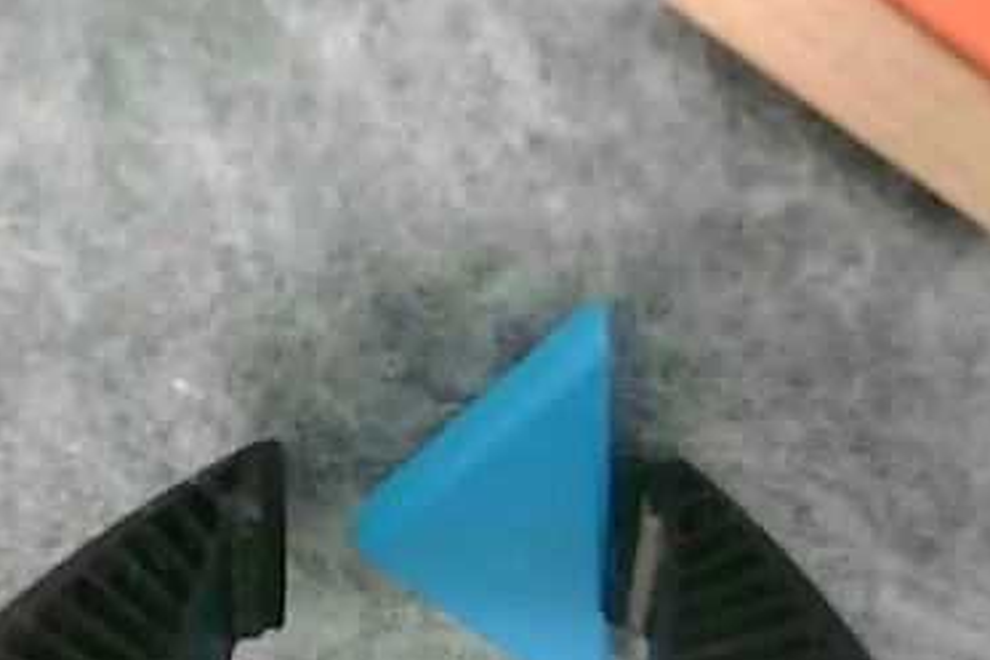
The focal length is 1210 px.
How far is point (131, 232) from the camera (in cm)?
11.3
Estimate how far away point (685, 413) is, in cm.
11.9
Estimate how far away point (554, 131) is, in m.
0.107
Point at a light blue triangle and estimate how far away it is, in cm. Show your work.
Location: (514, 520)
Edge pixels: (357, 508), (610, 508)
Apparent size = 610 - 357 = 253 px
Actual size ~ 2.5 cm
Depth = focal length * actual size / apparent size = 1210 * 2.5 / 253 = 12.0 cm
